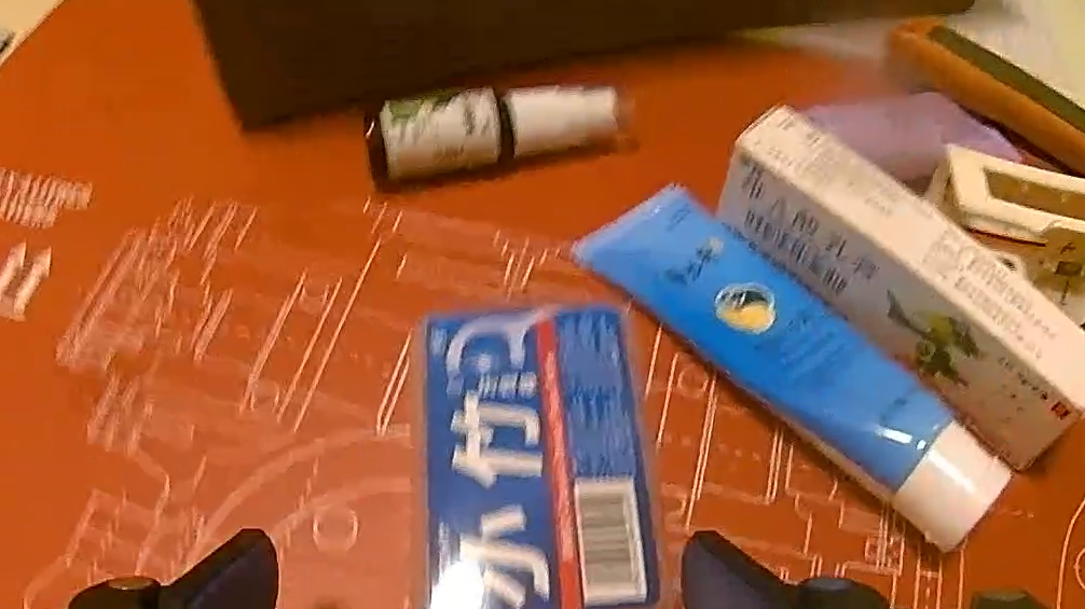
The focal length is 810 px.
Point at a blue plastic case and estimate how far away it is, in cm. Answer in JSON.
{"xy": [539, 479], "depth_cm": 17.3}
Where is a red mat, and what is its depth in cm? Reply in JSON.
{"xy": [70, 365], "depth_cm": 22.8}
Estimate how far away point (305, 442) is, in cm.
21.4
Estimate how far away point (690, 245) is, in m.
0.24
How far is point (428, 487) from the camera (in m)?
0.17
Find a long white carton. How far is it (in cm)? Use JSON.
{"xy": [906, 285], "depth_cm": 19.7}
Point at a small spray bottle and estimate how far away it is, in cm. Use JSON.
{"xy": [496, 130], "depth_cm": 24.9}
